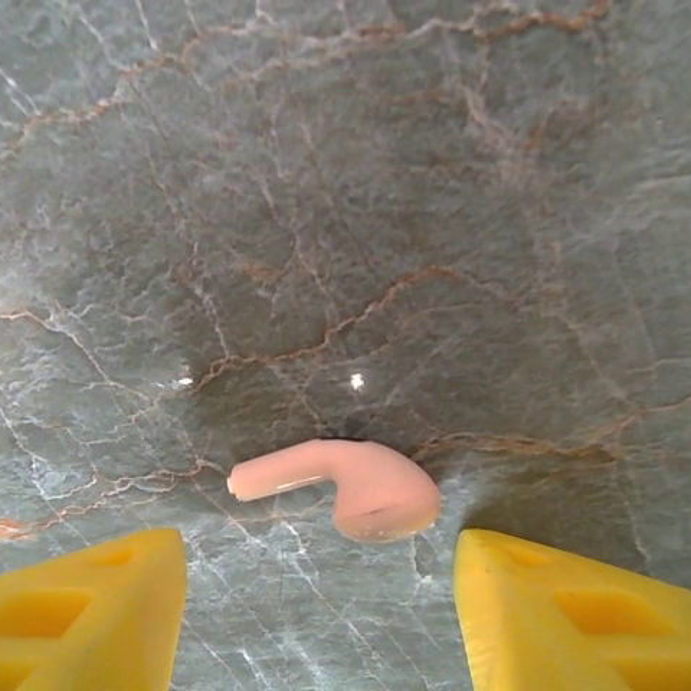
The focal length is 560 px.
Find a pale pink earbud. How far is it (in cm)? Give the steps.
Position in the image: (344, 491)
Opposite edges: (263, 455), (437, 516)
Apparent size = √((437 − 263)² + (516 − 455)²) = 184 px
Physical size ≈ 2.9 cm
Distance = focal length × physical size ÷ apparent size = 560 × 2.9 ÷ 184 = 8.8 cm
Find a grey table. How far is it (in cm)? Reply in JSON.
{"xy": [284, 174], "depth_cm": 7.0}
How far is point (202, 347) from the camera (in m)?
0.09
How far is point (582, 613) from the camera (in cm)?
7.1
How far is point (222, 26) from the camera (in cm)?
6.4
